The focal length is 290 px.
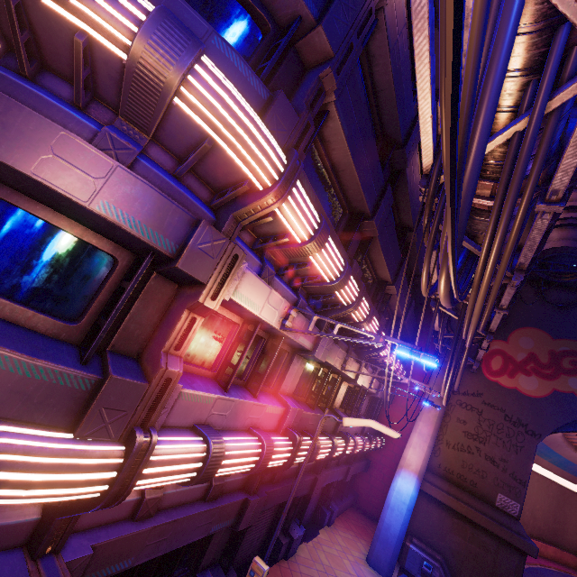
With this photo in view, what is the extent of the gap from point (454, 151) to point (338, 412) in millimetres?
12501

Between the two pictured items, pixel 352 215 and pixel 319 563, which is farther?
pixel 319 563

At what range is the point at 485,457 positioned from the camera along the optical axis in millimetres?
15805

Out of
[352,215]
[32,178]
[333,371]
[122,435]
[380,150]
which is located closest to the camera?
[32,178]

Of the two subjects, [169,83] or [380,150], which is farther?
[380,150]

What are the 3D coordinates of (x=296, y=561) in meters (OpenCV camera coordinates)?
(0.29, 10.35, 10.95)

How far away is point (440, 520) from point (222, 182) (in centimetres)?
1972

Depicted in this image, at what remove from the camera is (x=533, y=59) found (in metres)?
3.42

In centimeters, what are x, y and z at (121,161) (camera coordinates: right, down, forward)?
(-215, -163, 370)

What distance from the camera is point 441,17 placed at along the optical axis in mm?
2408

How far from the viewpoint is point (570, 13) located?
2736 mm

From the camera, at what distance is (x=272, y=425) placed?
755 cm

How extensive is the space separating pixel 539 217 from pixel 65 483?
8.04 meters

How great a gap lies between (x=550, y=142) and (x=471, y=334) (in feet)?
12.9

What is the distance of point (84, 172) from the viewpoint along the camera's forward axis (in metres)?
3.28

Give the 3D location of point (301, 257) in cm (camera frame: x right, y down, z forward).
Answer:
(28, -67, 621)

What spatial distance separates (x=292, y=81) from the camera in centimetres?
529

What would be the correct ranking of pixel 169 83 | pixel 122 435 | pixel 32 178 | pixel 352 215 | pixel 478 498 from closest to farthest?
pixel 32 178, pixel 169 83, pixel 122 435, pixel 352 215, pixel 478 498

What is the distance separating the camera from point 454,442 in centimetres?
1664

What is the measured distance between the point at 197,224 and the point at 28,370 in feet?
8.12

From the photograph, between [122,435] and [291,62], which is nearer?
[122,435]

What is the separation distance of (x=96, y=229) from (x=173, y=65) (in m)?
2.15

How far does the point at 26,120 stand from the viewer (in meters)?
3.12
